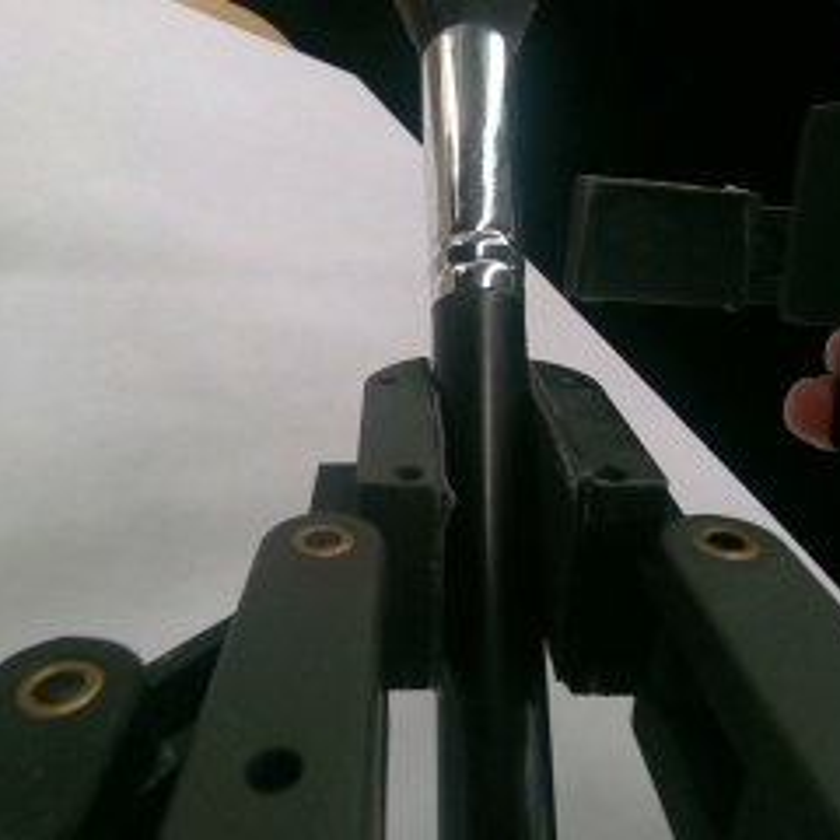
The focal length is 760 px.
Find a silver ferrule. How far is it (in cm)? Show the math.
Position in the image: (467, 145)
Endpoints: (429, 163), (510, 159)
Size in pixels = √((510 − 429)² + (163 − 159)²) = 81 px
Real size ≈ 1.0 cm
Depth = focal length × real size ÷ size in pixels = 760 × 1.0 ÷ 81 = 9.4 cm
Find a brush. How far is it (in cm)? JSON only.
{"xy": [484, 670], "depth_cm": 7.7}
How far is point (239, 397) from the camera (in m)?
0.222
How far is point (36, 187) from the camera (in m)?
0.230
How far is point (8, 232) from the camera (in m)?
0.207
